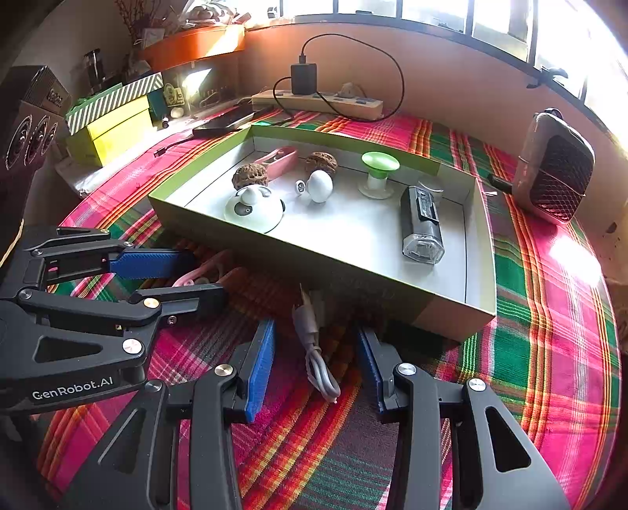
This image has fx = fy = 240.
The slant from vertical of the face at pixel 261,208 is 52 degrees.
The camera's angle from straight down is 41 degrees.
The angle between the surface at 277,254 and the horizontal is 88 degrees.
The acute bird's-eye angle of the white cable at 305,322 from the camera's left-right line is 73 degrees.
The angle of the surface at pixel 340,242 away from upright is 89 degrees.
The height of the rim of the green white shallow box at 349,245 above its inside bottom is 35 mm.
